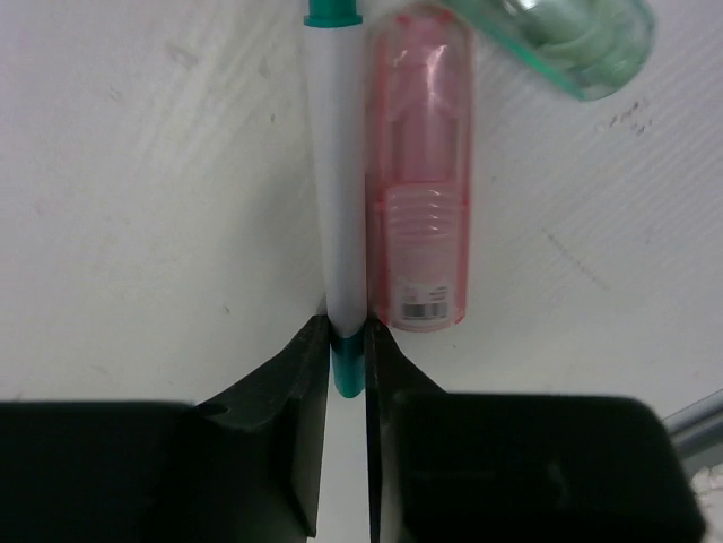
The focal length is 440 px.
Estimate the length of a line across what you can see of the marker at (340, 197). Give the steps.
Physical size ≈ 1.2 cm
Edge pixels: (317, 198), (363, 197)
Size in pixels = √((363 − 317)² + (198 − 197)²) = 46 px
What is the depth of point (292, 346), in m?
0.113
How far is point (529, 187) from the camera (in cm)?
12.0
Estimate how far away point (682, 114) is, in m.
0.108
